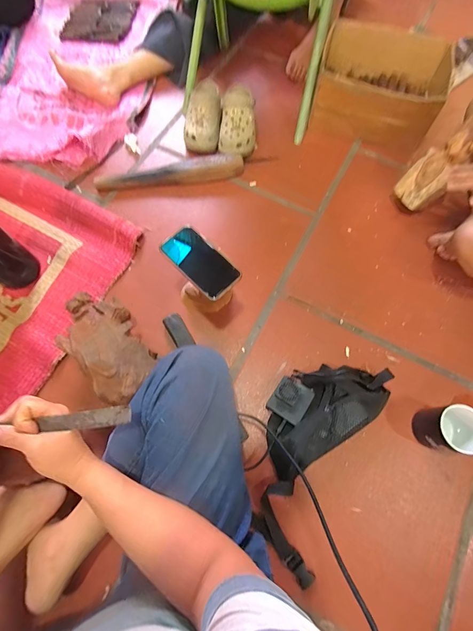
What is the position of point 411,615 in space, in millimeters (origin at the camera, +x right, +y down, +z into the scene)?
(294, 503, 510)

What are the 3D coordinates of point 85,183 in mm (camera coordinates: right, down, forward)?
(-408, -356, 821)

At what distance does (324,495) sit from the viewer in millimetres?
584

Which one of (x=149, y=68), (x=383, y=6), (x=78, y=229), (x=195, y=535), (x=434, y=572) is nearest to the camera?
(x=195, y=535)

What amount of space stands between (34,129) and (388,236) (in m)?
1.023

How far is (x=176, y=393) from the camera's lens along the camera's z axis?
16.16 inches

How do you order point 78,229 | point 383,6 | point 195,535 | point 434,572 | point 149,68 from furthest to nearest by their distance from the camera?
1. point 383,6
2. point 149,68
3. point 78,229
4. point 434,572
5. point 195,535

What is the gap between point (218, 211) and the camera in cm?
79.5

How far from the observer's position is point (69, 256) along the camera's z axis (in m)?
0.750

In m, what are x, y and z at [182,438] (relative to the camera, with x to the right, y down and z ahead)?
(-0.071, 0.160, 0.398)

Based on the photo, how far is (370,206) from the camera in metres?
0.796

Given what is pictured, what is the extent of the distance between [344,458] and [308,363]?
7.74 inches

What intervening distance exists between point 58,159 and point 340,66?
847 millimetres

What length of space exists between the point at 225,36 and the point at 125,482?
124.1cm

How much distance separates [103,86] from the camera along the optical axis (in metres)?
0.863

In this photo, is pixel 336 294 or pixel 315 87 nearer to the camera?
pixel 336 294

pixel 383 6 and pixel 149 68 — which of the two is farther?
pixel 383 6

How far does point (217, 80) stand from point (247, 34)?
217mm

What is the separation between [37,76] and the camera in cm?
96.5

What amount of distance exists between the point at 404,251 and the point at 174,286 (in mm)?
564

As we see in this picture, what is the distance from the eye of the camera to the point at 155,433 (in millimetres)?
403

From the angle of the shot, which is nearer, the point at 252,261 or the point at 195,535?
the point at 195,535

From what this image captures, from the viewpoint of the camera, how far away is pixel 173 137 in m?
0.892
